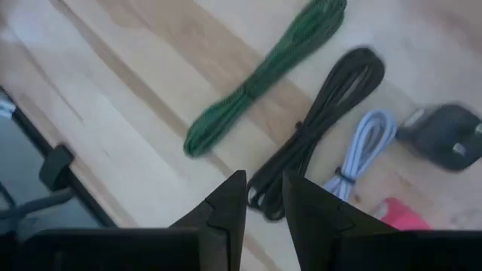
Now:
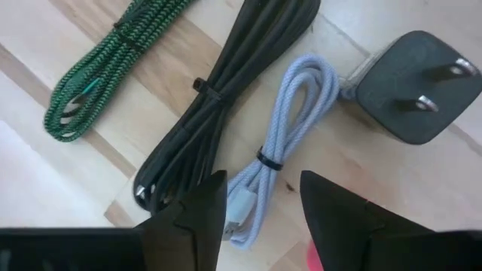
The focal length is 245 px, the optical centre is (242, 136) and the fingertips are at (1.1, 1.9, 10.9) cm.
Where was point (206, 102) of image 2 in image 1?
[302, 137]
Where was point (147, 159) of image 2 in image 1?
[257, 173]
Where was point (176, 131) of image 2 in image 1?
[280, 155]
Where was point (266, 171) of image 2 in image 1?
[345, 184]
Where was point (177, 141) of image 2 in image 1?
[281, 161]
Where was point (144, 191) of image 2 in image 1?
[254, 195]
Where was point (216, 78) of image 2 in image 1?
[310, 122]
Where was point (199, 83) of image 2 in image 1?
[300, 125]
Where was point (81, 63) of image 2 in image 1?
[215, 108]
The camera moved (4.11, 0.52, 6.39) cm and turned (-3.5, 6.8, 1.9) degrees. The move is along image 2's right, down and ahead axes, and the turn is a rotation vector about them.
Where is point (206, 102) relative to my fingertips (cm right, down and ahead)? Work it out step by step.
Match in image 1: (302, 137)
Lens distortion: small
With the camera's turn undone = (302, 137) rotated by (3.5, -6.8, -1.9) degrees = (272, 121)
Disparity in x = 272 − 206 = 66 px
Pixels from centre = 272 − 242 = 30 px
Depth = (focal length × move right − pixels from centre × move ahead) ÷ disparity = (245 × 4.11 − 30 × 6.39) ÷ 66 = (1006.95 − 191.7) ÷ 66 = 815.25 ÷ 66 = 12.4 cm
Right of the camera = (x − centre x) × depth ÷ focal length = (206 − 242) × 12.4 ÷ 245 = -1.8 cm
Down from the camera = (y − centre y) × depth ÷ focal length = (102 − 136) × 12.4 ÷ 245 = -1.7 cm
From the fingertips = (right, down, depth) − fingertips = (-1.8, -1.7, 12.4) − (1.1, 1.9, 10.9) = (-2.9, -3.6, 1.5) cm
Between the fingers? no
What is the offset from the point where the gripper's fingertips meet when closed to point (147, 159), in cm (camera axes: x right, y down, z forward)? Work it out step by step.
Match in image 1: (257, 173)
Lens distortion: small
With the camera's turn undone = (257, 173) rotated by (3.5, -6.8, -1.9) degrees = (229, 158)
Disparity in x = 229 − 147 = 82 px
Pixels from centre = 229 − 242 = -13 px
Depth = (focal length × move right − pixels from centre × move ahead) ÷ disparity = (245 × 4.11 − (-13) × 6.39) ÷ 82 = (1006.95 − (-83.07)) ÷ 82 = 1090.02 ÷ 82 = 13.3 cm
Right of the camera = (x − centre x) × depth ÷ focal length = (147 − 242) × 13.3 ÷ 245 = -5.2 cm
Down from the camera = (y − centre y) × depth ÷ focal length = (159 − 136) × 13.3 ÷ 245 = 1.2 cm
From the fingertips = (right, down, depth) − fingertips = (-5.2, 1.2, 13.3) − (1.1, 1.9, 10.9) = (-6.3, -0.7, 2.4) cm
Between the fingers? no
